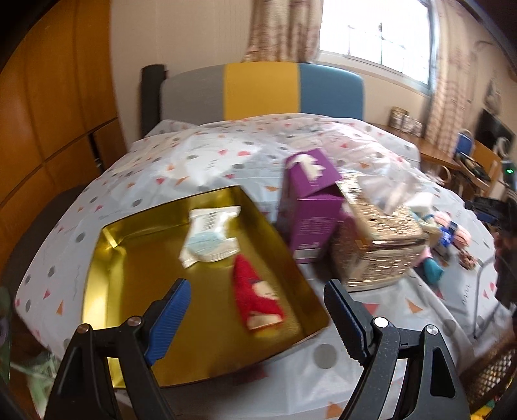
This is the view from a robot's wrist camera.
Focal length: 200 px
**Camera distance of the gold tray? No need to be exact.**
29cm

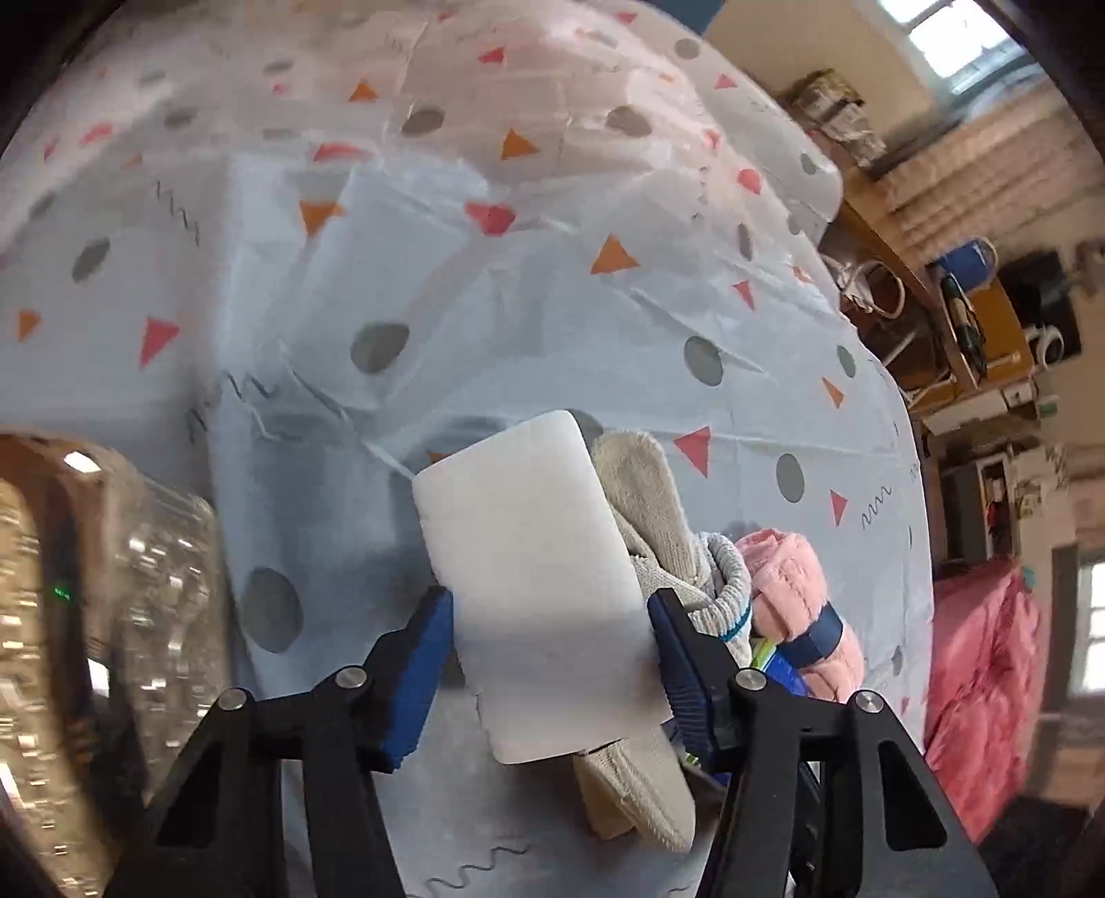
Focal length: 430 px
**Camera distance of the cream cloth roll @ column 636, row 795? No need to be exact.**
13cm

